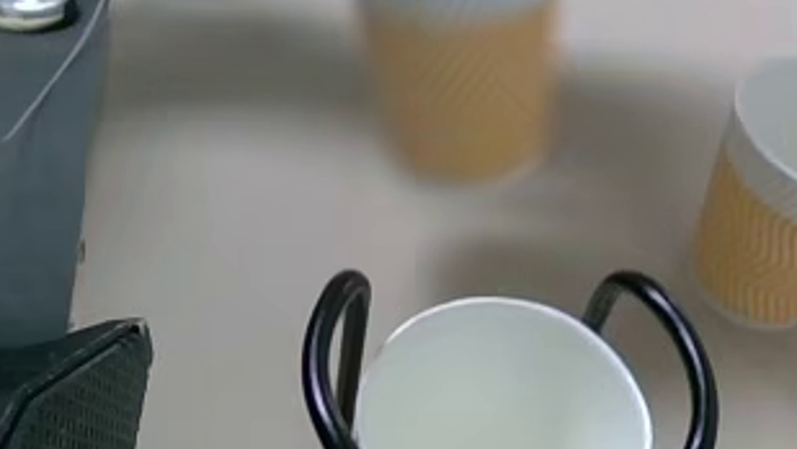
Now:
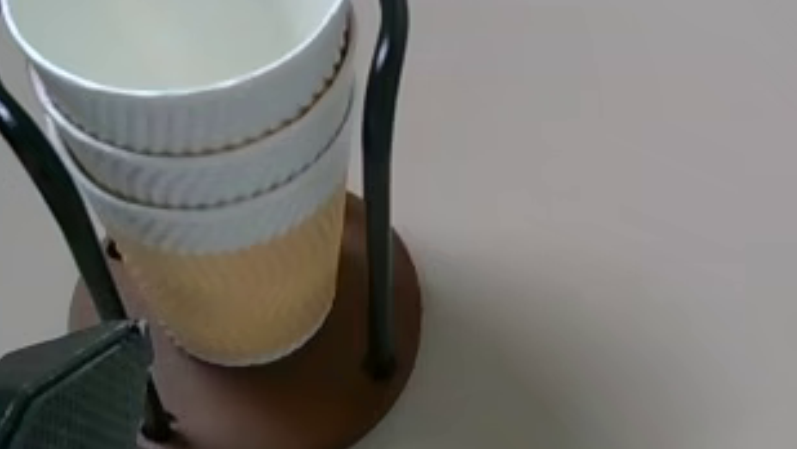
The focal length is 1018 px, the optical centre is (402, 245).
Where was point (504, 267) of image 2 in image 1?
out of view
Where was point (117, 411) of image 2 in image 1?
on the gripper
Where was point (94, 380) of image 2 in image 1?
on the gripper
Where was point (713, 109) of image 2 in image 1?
out of view
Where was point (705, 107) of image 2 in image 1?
out of view
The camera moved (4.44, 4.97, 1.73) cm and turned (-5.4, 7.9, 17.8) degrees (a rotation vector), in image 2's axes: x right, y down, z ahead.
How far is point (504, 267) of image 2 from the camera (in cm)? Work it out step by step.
In image 1: out of view, so can't triangulate
Depth by eye: about 32.2 cm
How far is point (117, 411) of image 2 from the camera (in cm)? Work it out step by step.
In image 1: it moves with the camera, so can't triangulate
Depth by eye: about 9.3 cm
